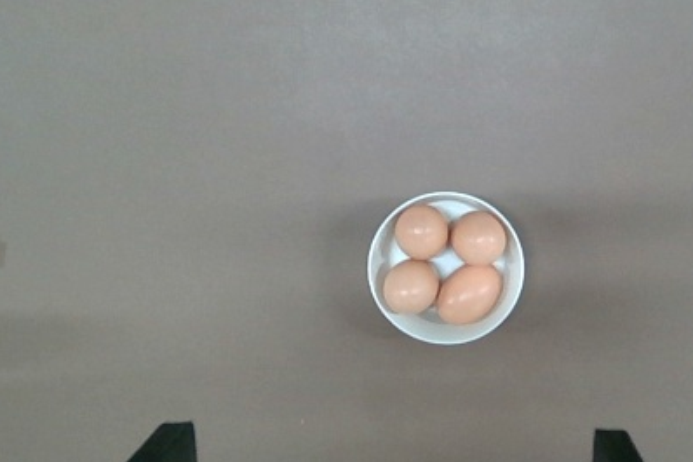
To pick up the egg near (472, 288), how wide is it across? -> The egg near (472, 288) has a width of 1.8 inches.
What distance separates the egg near (472, 288) from the camera? -> The egg near (472, 288) appears at a camera distance of 20.1 inches.
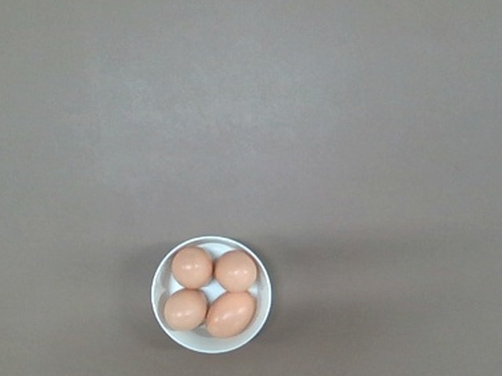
What distance separates the egg near (231, 311) from the camera? -> The egg near (231, 311) appears at a camera distance of 19.9 inches.
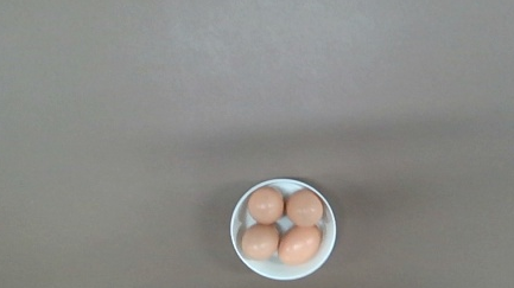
What distance separates the egg near (300, 243) from the camera? -> The egg near (300, 243) appears at a camera distance of 20.2 inches.
